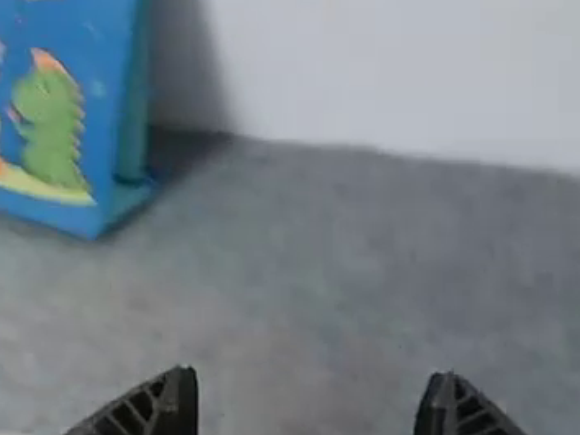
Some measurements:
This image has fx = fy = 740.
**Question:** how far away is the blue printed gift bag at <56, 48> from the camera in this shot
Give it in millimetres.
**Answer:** ~534 millimetres

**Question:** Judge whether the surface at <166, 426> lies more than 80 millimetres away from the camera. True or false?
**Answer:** true

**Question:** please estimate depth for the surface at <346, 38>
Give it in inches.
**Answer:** ~20 inches

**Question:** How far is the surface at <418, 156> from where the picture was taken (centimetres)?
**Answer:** ~53 centimetres

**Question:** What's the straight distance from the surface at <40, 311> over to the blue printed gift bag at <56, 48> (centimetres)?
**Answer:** ~19 centimetres

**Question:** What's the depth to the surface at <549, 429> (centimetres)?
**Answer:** ~33 centimetres

